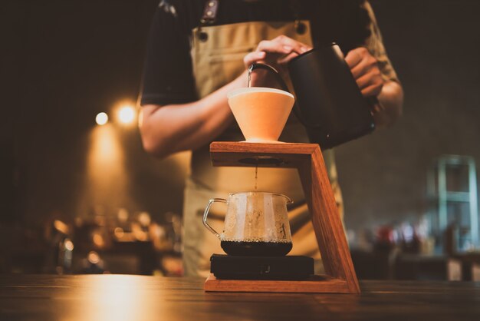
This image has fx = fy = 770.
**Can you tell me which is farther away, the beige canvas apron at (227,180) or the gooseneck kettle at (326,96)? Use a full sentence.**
Comparing the beige canvas apron at (227,180) with the gooseneck kettle at (326,96), the object at greater depth is the beige canvas apron.

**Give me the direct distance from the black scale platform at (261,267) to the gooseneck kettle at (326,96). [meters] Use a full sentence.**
The black scale platform at (261,267) and the gooseneck kettle at (326,96) sit about 0.35 m from each other.

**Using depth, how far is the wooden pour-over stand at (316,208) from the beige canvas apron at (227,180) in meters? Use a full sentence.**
As the crow flies, the wooden pour-over stand at (316,208) to the beige canvas apron at (227,180) is 0.49 m.

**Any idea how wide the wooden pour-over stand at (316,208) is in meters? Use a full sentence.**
To fit around the wooden pour-over stand at (316,208), the fingers should spread 0.25 m.

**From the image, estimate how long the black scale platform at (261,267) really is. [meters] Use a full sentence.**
Lengthwise, the black scale platform at (261,267) comes in at around 0.16 m.

